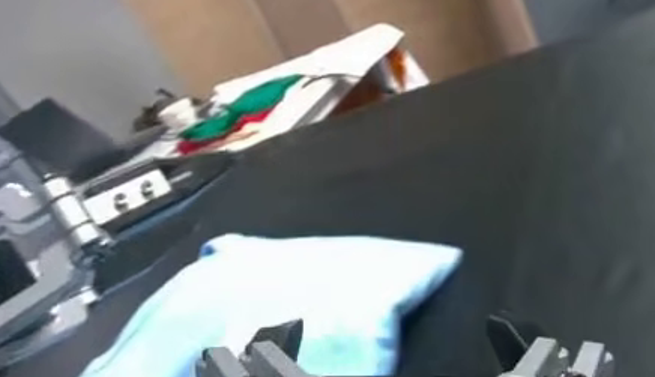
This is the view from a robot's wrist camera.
Query: How far into the scene is the point at (317, 9), counting from the camera?
Result: approximately 195 cm
Query: What's the camera depth reading for the point at (507, 125)?
Result: approximately 44 cm
Query: Less than 60 cm between the lens and the point at (319, 332)?
Result: yep
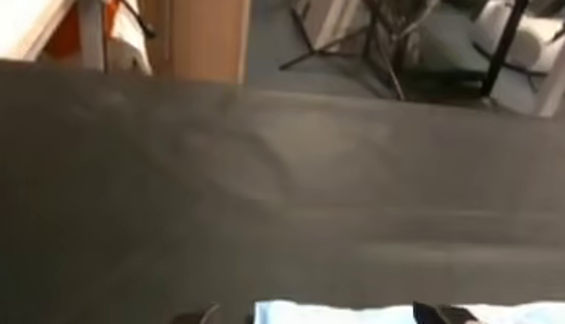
Query: How far into the scene is the point at (442, 100), counting from the camera?
Result: approximately 230 cm
Query: What's the camera depth reading for the point at (402, 234)?
Result: approximately 34 cm
Query: Less than 76 cm between the lens and the point at (551, 209)?
Result: yep
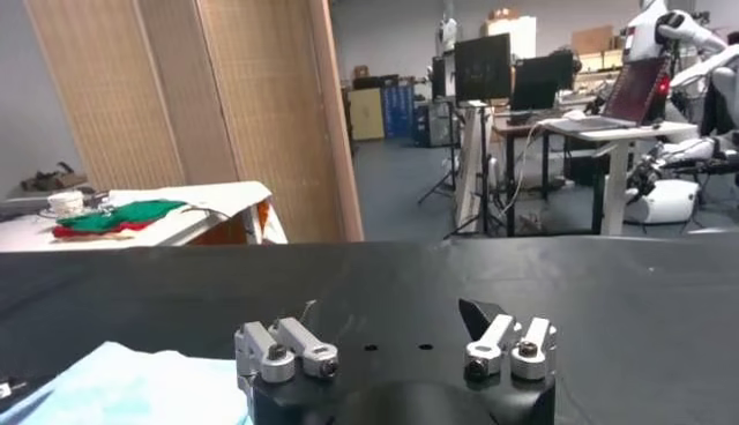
Query: How far into the scene is the point at (591, 185), counting from the camera?
Result: approximately 342 cm
Query: What's the camera depth reading for the point at (36, 300)?
Result: approximately 62 cm
Query: Less than 200 cm between the lens and the point at (523, 231)?
Result: nope
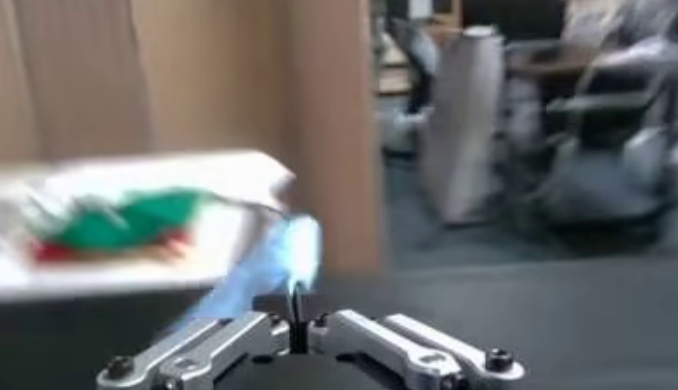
Query: How far into the scene is the point at (625, 250), counting from the camera?
Result: approximately 241 cm
Query: What's the camera depth reading for the point at (652, 266)?
Result: approximately 63 cm
Query: Less than 440 cm between the lens and the point at (420, 227)?
Result: yep
